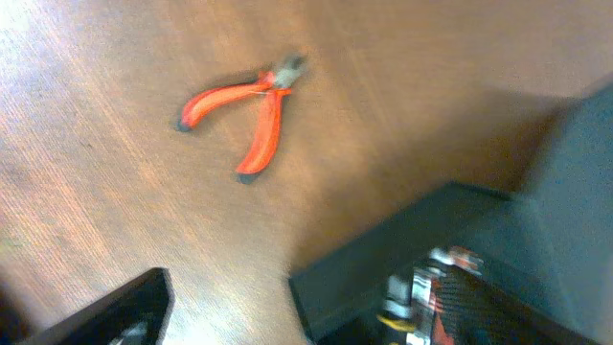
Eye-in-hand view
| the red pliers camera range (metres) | 0.245 |
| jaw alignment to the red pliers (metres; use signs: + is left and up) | (0.026, 0.027) |
